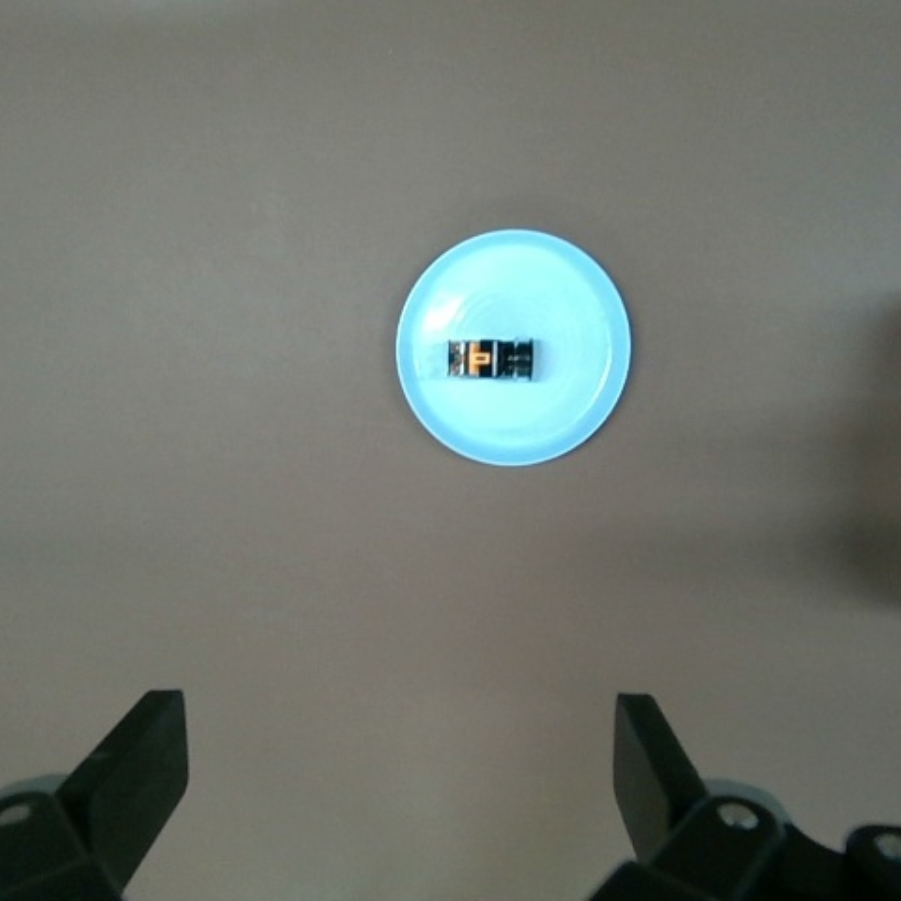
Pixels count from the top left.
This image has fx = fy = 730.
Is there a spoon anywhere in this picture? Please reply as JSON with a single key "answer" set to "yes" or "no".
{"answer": "no"}

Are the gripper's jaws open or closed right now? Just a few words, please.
The jaws are open.

left or right of the jaws: the point at 492,355
right

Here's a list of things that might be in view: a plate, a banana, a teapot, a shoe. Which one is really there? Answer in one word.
Plate

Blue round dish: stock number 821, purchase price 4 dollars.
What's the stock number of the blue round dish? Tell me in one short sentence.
The stock number of the blue round dish is 821.

